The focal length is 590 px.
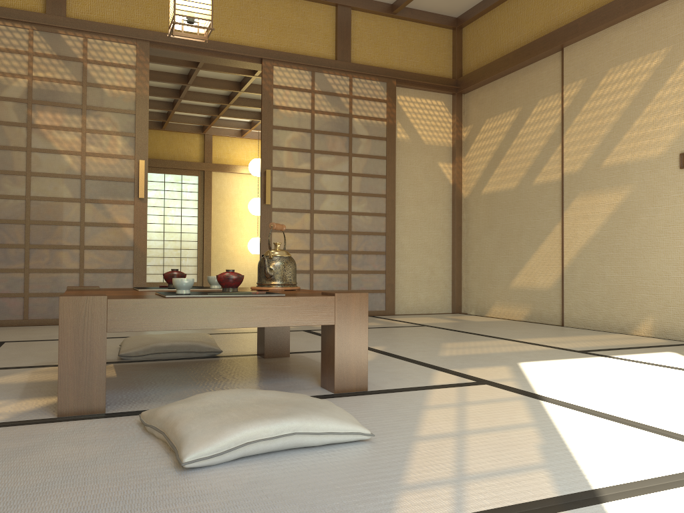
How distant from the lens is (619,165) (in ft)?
13.9

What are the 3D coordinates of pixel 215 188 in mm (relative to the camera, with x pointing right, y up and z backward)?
(-2348, 1257, -10987)

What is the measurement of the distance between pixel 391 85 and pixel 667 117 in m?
2.52

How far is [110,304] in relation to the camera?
1775 mm

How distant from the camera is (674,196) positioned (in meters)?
3.85

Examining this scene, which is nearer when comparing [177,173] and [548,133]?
[548,133]

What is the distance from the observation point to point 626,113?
420 centimetres

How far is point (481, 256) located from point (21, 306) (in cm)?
398

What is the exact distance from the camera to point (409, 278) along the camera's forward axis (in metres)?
5.82

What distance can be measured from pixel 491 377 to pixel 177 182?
30.3ft

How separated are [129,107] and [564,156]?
137 inches

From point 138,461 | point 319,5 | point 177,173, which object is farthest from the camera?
point 177,173

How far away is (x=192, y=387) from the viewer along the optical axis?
84.7 inches

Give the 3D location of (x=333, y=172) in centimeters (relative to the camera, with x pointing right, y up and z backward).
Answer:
(-8, 76, -539)

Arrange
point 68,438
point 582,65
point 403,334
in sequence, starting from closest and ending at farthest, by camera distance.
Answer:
point 68,438 → point 403,334 → point 582,65

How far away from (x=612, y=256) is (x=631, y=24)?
5.39 feet

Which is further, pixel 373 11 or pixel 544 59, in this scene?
pixel 373 11

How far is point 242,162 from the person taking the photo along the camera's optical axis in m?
11.2

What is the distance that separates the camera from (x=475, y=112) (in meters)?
5.86

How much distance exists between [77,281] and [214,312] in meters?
3.09

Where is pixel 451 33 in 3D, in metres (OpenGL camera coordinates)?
(1.12, 2.29, -6.06)

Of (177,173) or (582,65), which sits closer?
(582,65)

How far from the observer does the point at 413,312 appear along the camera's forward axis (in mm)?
5828
